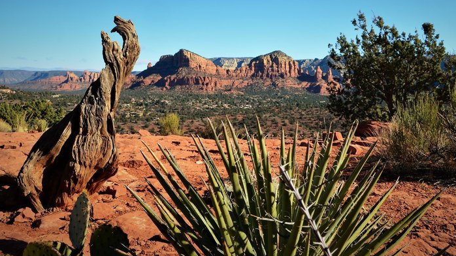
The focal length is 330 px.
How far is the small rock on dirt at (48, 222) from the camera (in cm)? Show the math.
Edge pixels: (32, 225), (68, 219)
Actual span ≈ 39.2 cm
Span in the image = √((68 - 32)² + (225 - 219)²) = 36 px
Distance from the camera = focal length × actual span / span in the image = 330 × 39.2 / 36 = 359.3 cm
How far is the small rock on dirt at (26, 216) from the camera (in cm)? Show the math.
Edge pixels: (13, 217), (35, 215)
Actual span ≈ 25.5 cm
Span in the image = √((35 - 13)² + (217 - 215)²) = 22 px
Distance from the camera = focal length × actual span / span in the image = 330 × 25.5 / 22 = 382.5 cm
